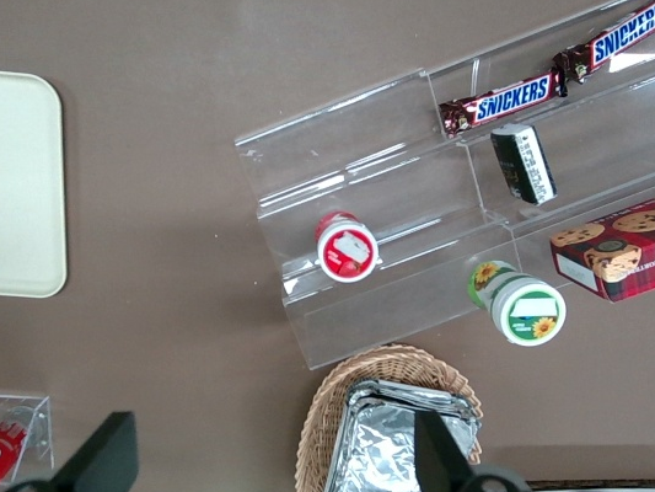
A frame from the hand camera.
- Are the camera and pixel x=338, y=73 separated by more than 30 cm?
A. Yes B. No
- A
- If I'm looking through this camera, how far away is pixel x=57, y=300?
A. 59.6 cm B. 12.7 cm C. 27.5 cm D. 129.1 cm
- A
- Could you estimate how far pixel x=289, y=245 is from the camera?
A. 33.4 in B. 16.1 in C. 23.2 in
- C
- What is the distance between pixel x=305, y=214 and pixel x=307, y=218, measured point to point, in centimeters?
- 0.6 cm
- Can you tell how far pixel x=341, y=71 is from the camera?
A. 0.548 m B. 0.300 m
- A
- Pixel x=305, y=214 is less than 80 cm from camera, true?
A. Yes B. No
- A
